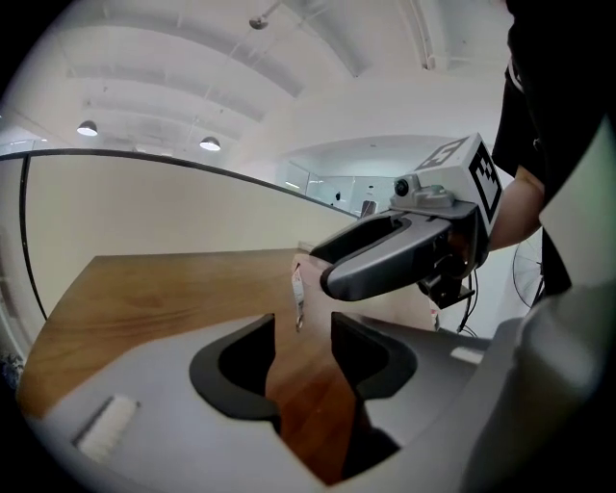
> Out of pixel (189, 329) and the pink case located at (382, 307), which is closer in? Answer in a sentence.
That's pixel (189, 329).
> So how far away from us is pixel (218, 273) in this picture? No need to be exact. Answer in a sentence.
Pixel (218, 273) sits about 31 cm away.
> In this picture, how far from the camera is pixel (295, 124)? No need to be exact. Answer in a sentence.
I'd estimate 266 cm.
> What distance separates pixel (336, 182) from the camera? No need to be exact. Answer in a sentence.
It's roughly 438 cm from the lens.
